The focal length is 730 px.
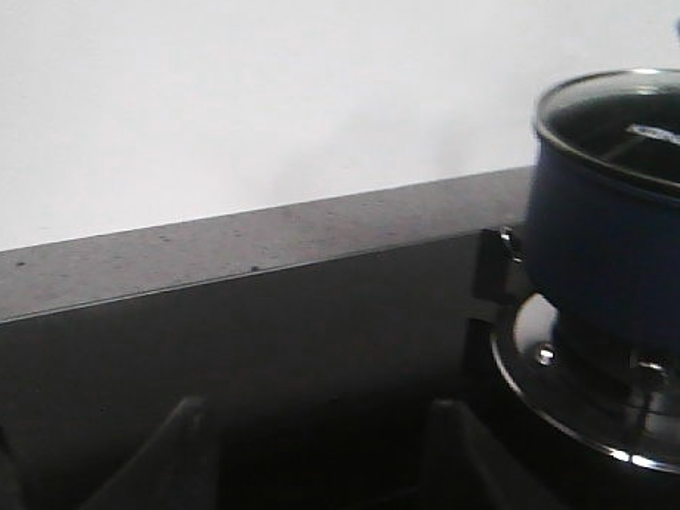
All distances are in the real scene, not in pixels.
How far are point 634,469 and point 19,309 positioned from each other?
1.213 feet

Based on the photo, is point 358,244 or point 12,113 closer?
point 12,113

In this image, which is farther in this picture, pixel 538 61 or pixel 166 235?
pixel 538 61

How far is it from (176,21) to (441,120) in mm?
229

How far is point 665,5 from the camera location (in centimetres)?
61.8

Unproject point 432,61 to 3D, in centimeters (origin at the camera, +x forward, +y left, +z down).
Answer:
(57.0, -7.2, -15.1)

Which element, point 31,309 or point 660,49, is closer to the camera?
point 31,309

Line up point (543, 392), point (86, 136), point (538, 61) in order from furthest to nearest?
point (538, 61)
point (86, 136)
point (543, 392)

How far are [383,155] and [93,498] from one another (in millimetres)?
532

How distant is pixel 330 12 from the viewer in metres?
0.52

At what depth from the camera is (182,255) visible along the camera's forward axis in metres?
0.53

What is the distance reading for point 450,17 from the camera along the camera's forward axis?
0.56 metres

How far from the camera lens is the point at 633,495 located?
1.127ft

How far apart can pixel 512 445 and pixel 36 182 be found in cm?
36.0

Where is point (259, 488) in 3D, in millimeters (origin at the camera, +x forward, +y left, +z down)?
(351, 39, 112)

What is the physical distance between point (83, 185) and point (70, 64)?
0.09m

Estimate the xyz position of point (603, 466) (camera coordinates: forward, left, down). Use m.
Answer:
(0.357, -0.127, 0.102)

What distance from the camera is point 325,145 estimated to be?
0.57 meters

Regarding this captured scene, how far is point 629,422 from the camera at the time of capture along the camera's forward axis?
1.211ft

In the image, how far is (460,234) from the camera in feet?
1.79

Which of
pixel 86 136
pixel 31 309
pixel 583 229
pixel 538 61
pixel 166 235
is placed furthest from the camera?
pixel 538 61

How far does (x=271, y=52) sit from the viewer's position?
0.52 meters

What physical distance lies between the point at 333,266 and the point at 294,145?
0.11m
